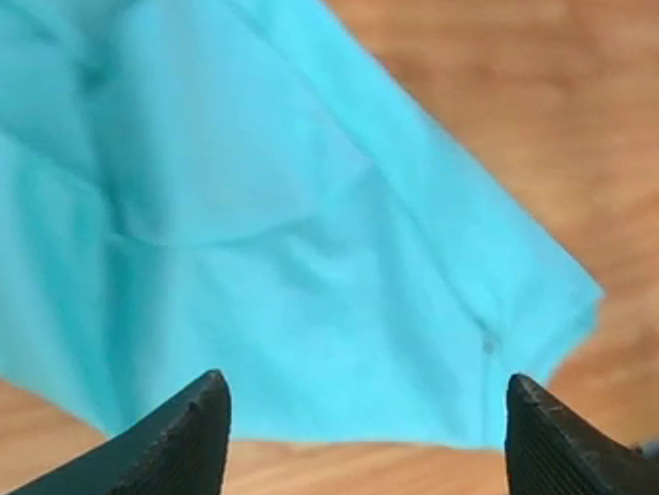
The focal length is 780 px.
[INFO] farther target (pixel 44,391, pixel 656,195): pixel 656,195
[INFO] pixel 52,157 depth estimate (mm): 350
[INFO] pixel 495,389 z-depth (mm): 454
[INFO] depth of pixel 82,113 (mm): 356
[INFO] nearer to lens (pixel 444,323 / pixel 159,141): pixel 159,141
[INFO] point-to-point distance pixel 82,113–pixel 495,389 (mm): 273
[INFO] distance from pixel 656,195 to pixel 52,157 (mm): 382
